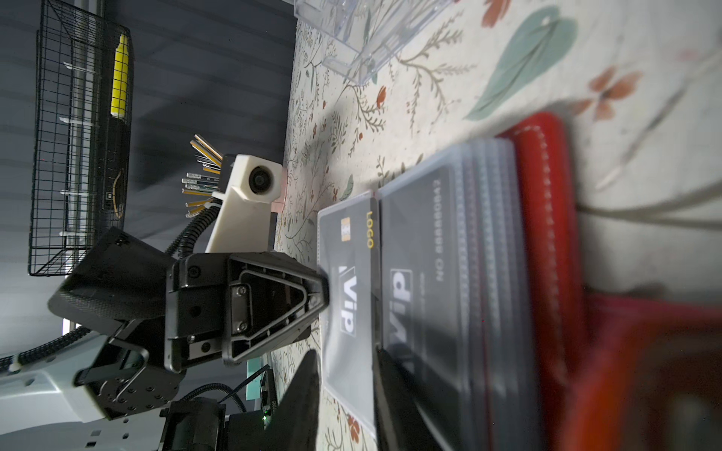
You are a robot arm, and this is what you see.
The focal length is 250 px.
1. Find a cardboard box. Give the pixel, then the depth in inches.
This photo doesn't show any cardboard box.
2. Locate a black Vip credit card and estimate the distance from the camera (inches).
<347, 297>, 4.7in
